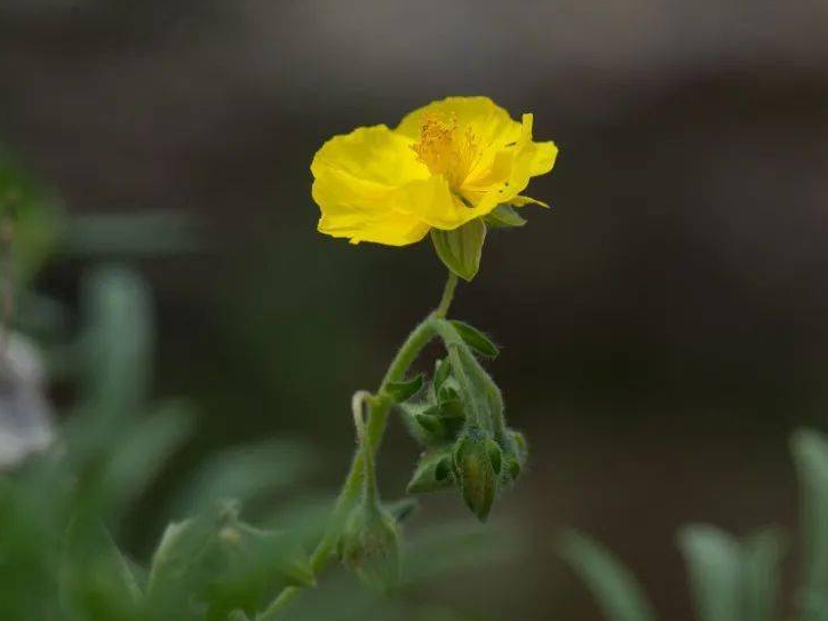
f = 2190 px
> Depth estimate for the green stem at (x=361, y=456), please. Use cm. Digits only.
17.8
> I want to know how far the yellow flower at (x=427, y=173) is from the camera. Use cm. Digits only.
18.7
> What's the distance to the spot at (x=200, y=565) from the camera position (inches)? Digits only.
7.1
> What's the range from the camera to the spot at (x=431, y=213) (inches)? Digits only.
7.0
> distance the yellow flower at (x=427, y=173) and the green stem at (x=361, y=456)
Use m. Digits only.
0.026
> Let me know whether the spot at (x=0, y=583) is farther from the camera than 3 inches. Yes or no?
yes
